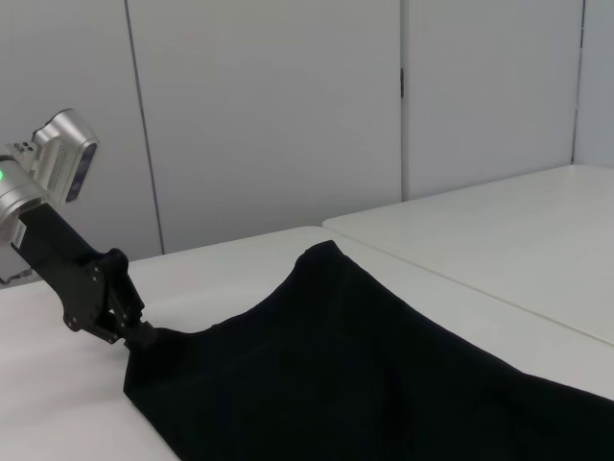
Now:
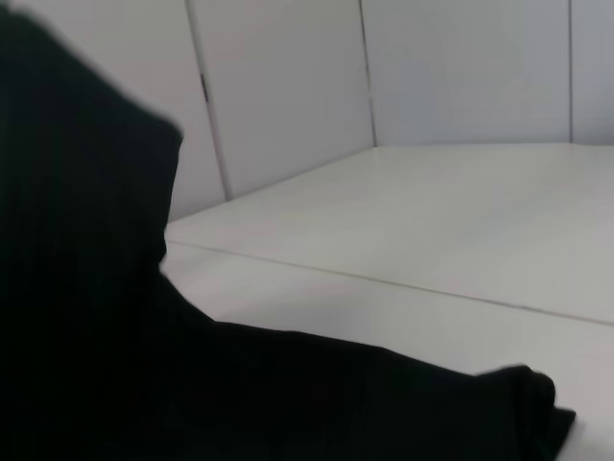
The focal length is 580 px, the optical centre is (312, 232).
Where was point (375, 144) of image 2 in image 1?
[572, 161]
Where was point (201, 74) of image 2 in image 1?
[401, 70]
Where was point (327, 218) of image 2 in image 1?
[514, 240]
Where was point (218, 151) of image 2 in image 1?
[403, 149]
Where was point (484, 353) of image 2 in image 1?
out of view
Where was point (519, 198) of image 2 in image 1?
out of view
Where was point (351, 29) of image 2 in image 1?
[569, 33]
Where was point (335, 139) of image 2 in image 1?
[528, 150]
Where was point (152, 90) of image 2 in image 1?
[350, 82]
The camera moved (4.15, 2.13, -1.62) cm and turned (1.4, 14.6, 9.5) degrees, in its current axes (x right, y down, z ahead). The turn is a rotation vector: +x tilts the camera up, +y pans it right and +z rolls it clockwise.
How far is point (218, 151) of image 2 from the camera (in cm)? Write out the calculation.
In image 1: (403, 149)
Lens distortion: small
Corrected for the turn = (403, 149) rotated by (-1.4, -14.6, -9.5) degrees = (241, 162)
Disparity in x = 241 - 218 = 23 px
Pixels from centre = 241 - 312 = -71 px
Depth = (focal length · move right - pixels from centre · move ahead) / disparity = (580 · 4.15 - (-71) · (-1.62)) / 23 = (2407 - 115.02) / 23 = 2291.98 / 23 = 99.7 cm
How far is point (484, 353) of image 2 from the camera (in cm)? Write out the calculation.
In image 1: out of view, so can't triangulate
Depth by eye ≈ 40.1 cm
